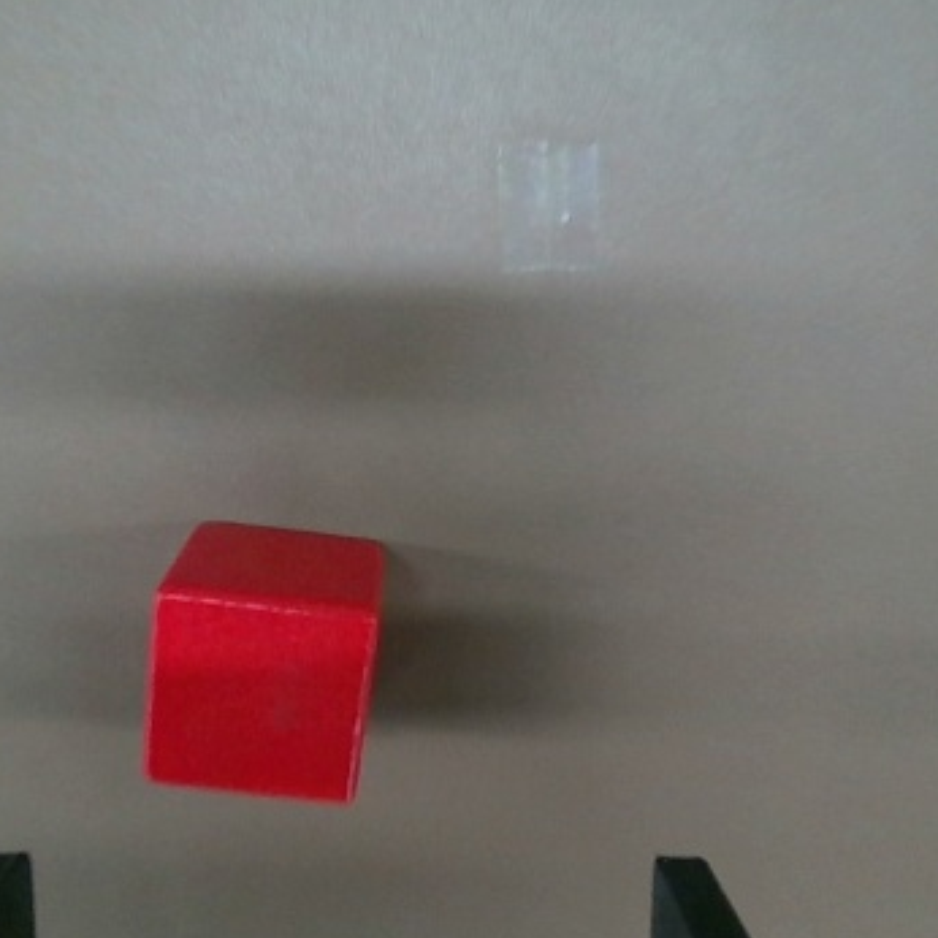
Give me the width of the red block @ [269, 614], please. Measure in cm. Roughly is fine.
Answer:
approximately 5cm
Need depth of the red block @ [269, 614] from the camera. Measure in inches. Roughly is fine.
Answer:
approximately 9in
